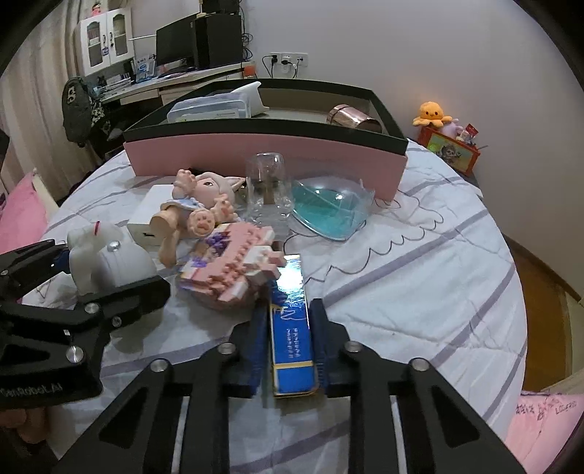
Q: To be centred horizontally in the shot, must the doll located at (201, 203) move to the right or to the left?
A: Right.
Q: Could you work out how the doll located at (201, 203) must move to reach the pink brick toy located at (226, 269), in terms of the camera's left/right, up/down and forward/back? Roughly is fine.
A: 3 centimetres to the right; 4 centimetres down; 3 centimetres back.
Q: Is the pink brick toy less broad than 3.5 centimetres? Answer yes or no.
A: No.
